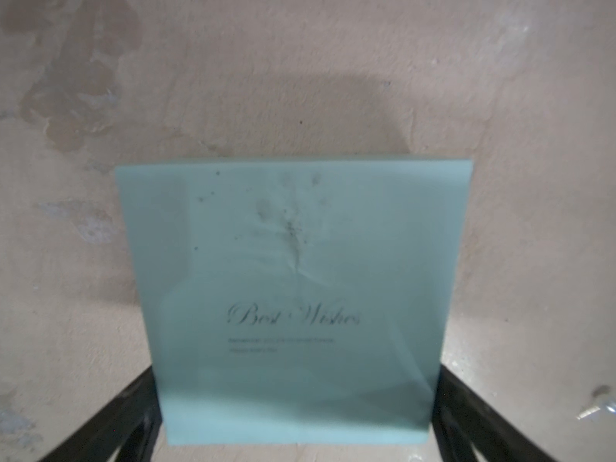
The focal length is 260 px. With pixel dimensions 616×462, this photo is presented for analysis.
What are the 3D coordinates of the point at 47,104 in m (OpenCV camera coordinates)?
(-0.092, -0.042, 0.086)

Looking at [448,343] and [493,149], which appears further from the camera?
[448,343]

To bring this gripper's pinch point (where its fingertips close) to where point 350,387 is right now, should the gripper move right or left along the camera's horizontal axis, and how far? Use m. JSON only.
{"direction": "right", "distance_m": 0.017}

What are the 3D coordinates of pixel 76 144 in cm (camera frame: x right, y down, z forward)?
(-8.5, -3.0, 9.0)

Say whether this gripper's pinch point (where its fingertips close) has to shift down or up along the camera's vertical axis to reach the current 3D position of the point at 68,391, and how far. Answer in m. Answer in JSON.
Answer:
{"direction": "down", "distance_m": 0.025}

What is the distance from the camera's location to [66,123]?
0.09 m

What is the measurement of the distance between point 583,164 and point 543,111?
0.084ft

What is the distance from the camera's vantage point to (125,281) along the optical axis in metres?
0.11

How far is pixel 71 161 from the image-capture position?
0.09 metres

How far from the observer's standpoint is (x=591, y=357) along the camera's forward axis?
12.5cm

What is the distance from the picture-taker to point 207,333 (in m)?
0.08

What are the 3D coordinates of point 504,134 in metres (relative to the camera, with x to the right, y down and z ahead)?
(0.070, -0.033, 0.095)

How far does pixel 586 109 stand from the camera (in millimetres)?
94

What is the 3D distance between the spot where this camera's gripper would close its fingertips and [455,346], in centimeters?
7.4

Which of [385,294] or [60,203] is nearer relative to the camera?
[385,294]

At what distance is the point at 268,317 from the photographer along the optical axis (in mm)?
75

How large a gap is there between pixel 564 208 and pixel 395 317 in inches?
3.33

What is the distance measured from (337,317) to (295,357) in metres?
0.02

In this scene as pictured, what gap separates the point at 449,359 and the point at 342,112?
113 mm

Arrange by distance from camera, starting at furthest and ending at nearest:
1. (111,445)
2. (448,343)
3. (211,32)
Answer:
(448,343) → (211,32) → (111,445)

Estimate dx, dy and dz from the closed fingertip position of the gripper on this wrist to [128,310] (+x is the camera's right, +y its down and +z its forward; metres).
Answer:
(-0.074, -0.016, 0.014)

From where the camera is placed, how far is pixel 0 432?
12.8cm

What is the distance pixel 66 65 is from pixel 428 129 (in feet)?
0.42

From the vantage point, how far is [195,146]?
0.09 meters

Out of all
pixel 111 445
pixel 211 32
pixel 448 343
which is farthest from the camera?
pixel 448 343

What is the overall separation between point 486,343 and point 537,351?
0.97 inches

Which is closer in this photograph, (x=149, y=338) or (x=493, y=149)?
(x=149, y=338)
